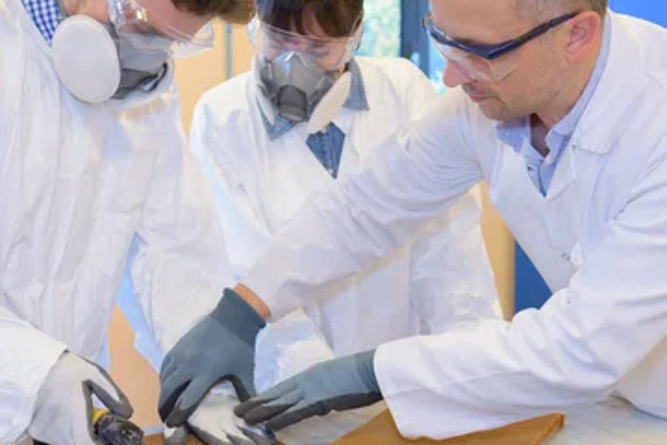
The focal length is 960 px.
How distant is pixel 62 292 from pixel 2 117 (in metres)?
0.28

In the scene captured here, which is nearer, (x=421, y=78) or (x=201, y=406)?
(x=201, y=406)

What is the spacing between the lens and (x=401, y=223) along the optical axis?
1.67 m

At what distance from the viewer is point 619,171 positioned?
130cm

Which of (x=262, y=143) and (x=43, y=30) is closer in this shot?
(x=43, y=30)

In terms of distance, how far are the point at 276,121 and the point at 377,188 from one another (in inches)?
13.9

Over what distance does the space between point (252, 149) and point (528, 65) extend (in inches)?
29.9

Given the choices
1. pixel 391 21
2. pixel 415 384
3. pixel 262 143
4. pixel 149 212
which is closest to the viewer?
pixel 415 384

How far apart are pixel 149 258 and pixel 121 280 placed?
0.07m

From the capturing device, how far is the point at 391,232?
1673mm

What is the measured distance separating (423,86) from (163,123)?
2.27ft

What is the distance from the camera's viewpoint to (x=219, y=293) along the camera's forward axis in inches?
65.5

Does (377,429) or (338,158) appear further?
(338,158)

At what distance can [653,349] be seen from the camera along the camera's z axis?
4.48 ft

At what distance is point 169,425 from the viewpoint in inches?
53.7

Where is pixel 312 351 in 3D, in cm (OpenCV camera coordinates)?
(-4, 23, 170)

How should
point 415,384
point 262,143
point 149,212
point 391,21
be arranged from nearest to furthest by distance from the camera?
point 415,384 < point 149,212 < point 262,143 < point 391,21

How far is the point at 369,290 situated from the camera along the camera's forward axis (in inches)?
76.7

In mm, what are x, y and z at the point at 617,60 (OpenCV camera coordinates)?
(389, -222, 1325)

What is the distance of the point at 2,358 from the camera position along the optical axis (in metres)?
1.24

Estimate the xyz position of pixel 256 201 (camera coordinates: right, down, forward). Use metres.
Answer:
(-0.15, -0.04, 1.91)

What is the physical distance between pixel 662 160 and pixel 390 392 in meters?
0.46

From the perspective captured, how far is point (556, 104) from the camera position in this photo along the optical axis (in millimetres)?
1360
